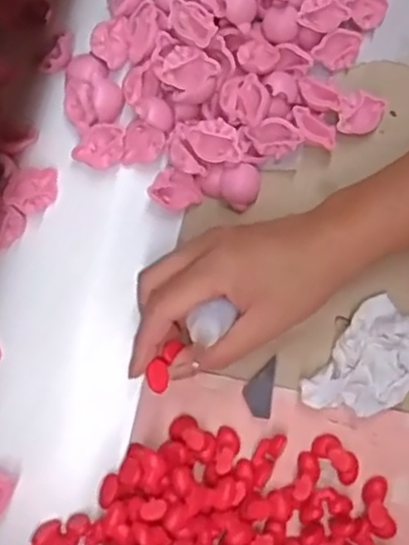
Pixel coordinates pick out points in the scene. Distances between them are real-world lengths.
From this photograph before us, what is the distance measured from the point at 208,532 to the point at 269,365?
96mm

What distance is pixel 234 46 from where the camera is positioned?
16.39 inches

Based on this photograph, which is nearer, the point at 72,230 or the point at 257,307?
the point at 257,307

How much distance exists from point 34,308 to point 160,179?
0.112 meters

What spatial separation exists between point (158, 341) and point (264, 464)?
0.331ft

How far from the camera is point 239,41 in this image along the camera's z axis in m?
0.415

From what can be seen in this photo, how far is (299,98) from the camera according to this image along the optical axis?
41.8 centimetres

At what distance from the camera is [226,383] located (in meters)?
0.418

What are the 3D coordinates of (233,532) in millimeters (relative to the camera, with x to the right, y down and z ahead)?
(19, 142, 393)

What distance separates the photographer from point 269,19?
0.410m

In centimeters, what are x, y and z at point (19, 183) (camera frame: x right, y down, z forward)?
(-11.7, -5.9, 41.2)

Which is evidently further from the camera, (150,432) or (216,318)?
(150,432)

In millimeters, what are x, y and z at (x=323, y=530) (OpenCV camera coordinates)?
(71, 145, 395)

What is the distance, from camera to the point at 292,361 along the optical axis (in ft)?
1.358

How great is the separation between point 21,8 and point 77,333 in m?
0.225

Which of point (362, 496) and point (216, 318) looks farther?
point (362, 496)

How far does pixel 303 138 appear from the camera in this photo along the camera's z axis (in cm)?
40.3

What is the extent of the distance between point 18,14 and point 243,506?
348 millimetres

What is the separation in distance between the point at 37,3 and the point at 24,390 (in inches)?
10.11

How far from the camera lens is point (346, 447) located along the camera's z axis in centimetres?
40.4

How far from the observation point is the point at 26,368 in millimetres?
424
